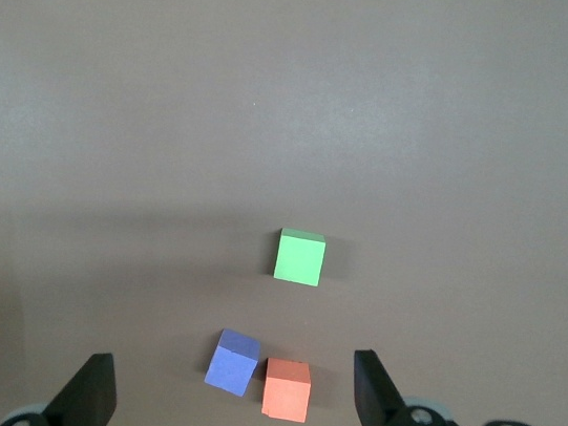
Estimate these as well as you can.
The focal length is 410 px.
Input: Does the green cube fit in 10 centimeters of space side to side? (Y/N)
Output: Y
